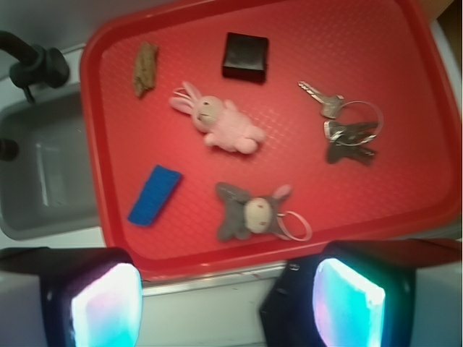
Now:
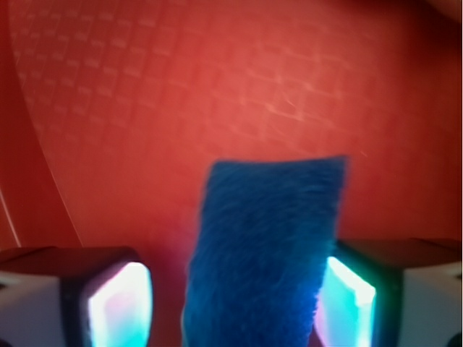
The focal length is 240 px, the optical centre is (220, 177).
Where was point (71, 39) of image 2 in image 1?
[126, 112]
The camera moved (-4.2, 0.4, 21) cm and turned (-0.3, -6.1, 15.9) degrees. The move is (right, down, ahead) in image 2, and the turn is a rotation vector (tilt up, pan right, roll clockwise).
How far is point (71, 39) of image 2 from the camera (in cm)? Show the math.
In image 1: (126, 112)
Lens distortion: too large to triangulate
Depth ≈ 8.8 cm
